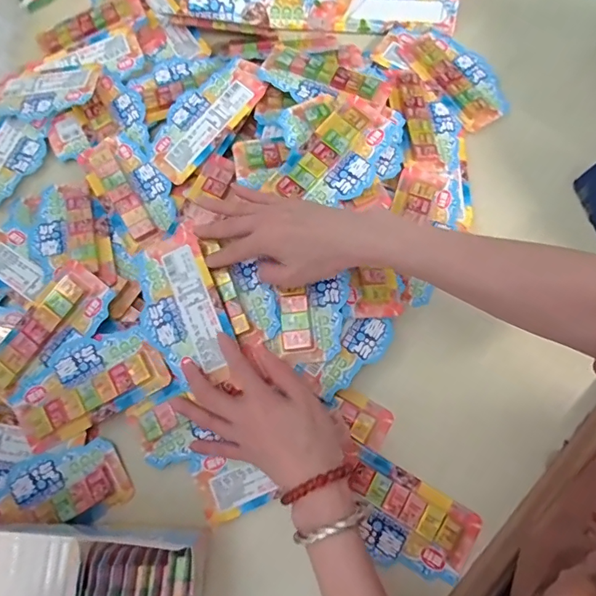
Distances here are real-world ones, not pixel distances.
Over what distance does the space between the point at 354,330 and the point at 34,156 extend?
0.42 metres

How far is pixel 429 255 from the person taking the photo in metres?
0.36

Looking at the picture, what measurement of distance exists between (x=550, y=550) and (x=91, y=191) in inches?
20.94

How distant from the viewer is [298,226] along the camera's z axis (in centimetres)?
37.3

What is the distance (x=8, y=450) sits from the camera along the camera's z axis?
414 millimetres

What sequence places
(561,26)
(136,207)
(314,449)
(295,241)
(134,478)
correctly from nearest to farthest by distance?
(314,449), (295,241), (134,478), (136,207), (561,26)

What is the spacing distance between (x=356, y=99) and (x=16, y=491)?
0.50 metres

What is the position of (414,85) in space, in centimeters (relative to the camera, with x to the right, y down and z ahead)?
(13.7, -25.0, 52.0)

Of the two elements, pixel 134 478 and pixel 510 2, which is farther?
pixel 510 2

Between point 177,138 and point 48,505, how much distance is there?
39.0 centimetres

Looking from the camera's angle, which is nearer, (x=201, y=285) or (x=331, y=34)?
(x=201, y=285)

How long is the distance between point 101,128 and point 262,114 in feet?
0.62

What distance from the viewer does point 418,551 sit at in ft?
1.27

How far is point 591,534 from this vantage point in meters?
0.29

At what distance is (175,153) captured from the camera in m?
0.49

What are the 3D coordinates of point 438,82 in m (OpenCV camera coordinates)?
(0.166, -0.256, 0.525)

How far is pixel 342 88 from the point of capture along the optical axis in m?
0.49

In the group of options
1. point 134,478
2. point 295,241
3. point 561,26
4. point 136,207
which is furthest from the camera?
point 561,26

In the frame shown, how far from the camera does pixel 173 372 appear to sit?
1.354 ft

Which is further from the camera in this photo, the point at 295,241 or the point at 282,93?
the point at 282,93

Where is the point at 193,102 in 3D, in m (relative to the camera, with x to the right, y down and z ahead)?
(-0.120, -0.223, 0.504)

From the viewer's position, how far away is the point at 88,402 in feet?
1.35

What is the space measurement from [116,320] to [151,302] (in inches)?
1.89
